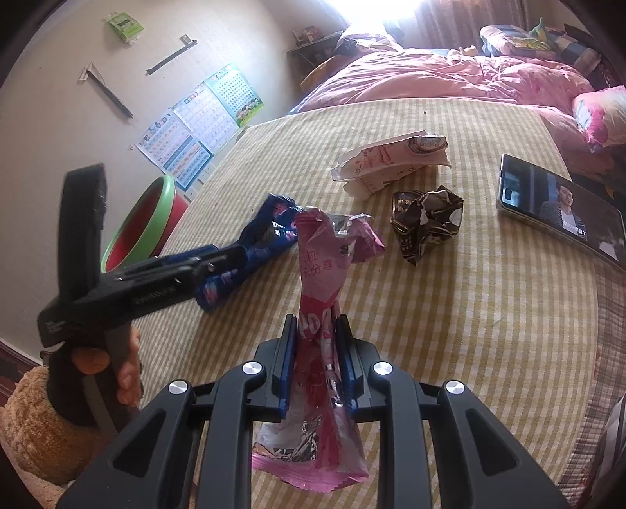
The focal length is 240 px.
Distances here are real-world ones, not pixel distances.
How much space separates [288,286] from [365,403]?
0.148 m

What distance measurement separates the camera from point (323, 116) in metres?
0.343

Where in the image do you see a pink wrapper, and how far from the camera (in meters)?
(324,282), 0.102 meters

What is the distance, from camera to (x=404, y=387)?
0.064 m

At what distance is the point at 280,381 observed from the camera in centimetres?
7.2

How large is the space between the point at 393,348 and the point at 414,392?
86mm

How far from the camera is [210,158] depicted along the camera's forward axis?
170.9cm

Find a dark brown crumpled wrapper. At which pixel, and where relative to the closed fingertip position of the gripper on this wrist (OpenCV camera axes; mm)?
(426, 223), offset (70, -62, 10)

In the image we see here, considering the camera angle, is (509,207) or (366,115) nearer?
(509,207)

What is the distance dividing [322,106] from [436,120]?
823 mm

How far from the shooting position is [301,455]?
7.2 centimetres

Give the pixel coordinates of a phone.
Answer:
[559,204]

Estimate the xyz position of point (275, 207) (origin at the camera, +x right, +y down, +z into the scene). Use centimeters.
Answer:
(-3.4, -5.1, 21.3)

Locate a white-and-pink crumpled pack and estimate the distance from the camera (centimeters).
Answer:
(391, 160), 18.6 centimeters

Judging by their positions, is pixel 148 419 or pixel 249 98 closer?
pixel 148 419

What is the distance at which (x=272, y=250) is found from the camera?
8.24 inches

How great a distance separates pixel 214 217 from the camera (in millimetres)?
317

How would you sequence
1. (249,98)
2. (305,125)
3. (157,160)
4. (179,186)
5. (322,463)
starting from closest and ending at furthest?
(322,463) → (305,125) → (157,160) → (179,186) → (249,98)

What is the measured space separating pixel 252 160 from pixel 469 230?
1.075 feet

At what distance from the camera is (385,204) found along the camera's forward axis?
0.205 metres

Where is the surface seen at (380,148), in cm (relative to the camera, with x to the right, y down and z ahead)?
(5.7, -10.0, 18.5)
